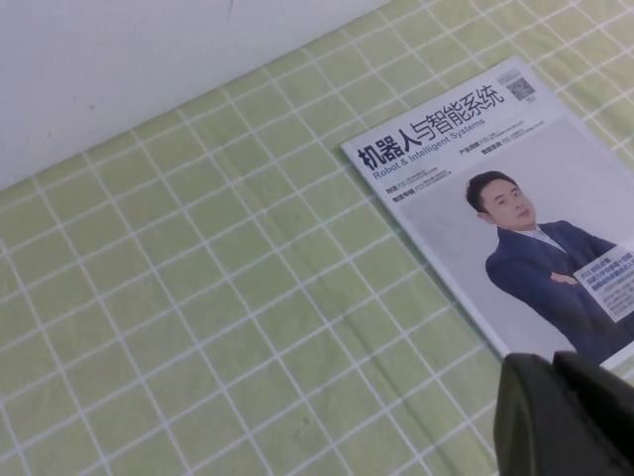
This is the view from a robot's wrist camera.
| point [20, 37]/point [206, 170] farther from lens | point [206, 170] |
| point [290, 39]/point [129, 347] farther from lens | point [290, 39] |
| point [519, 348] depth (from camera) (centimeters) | 47.9 |
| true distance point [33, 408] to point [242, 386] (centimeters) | 15.7 |
